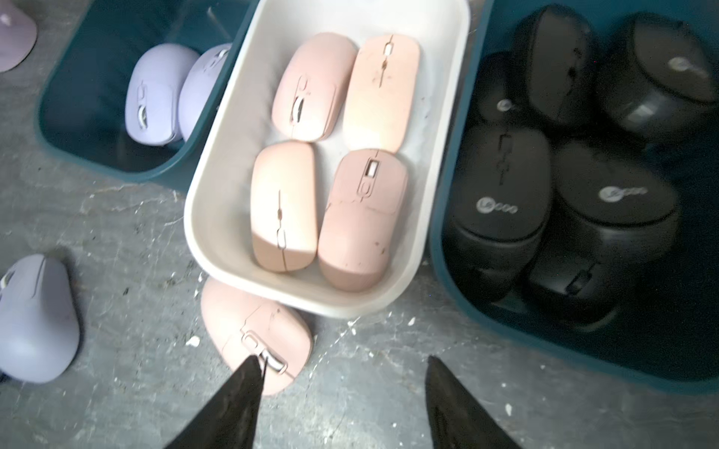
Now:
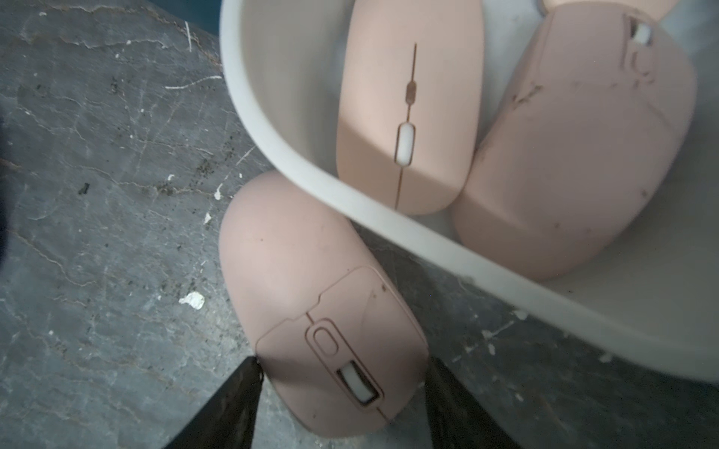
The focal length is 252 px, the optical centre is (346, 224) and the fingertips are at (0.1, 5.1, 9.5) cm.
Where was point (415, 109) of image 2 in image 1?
[283, 221]
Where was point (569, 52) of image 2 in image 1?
[340, 186]
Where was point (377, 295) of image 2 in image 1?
[275, 315]
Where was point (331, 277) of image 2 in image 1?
[250, 310]
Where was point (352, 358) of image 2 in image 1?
[265, 347]
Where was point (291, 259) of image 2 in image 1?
[232, 306]
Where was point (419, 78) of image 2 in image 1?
[282, 206]
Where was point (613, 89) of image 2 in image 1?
[353, 203]
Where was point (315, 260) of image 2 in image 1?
[243, 304]
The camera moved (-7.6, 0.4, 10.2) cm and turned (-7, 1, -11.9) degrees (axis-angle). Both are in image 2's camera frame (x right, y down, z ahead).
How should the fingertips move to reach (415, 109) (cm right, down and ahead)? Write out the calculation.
Same point in image 1: (283, 221)
Lens distortion: small
With the camera's turn undone = (283, 221) rotated by (7, -1, 11.9) degrees = (283, 176)
Shift in x = 283 − 415 = -132 px
Pixels from centre = 283 − 346 = -63 px
Depth = (focal length × move right − pixels from centre × move ahead) / shift = (252 × (-7.6) − (-63) × 10.2) / (-132) = (-1915.2 − (-642.6)) / (-132) = -1272.6 / (-132) = 9.6 cm
Right of the camera ≈ 2.7 cm
Down from the camera ≈ -4.1 cm
Offset = (right, down, depth) − fingertips = (2.7, -4.1, 9.6) − (0.1, 5.1, 9.5) = (2.6, -9.2, 0.1) cm
Between the fingers? no
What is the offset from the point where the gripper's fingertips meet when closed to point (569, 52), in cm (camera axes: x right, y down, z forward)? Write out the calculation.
Same point in image 1: (340, 186)
Lens distortion: small
With the camera's turn undone = (340, 186) rotated by (7, -1, 11.9) degrees = (347, 153)
Shift in x = 347 − 569 = -222 px
Pixels from centre = 347 − 346 = 1 px
Depth = (focal length × move right − pixels from centre × move ahead) / shift = (252 × (-7.6) − 1 × 10.2) / (-222) = (-1915.2 − 10.2) / (-222) = -1925.4 / (-222) = 8.7 cm
Right of the camera ≈ 7.7 cm
Down from the camera ≈ -5.6 cm
Offset = (right, down, depth) − fingertips = (7.7, -5.6, 8.7) − (0.1, 5.1, 9.5) = (7.6, -10.7, -0.8) cm
Between the fingers? no
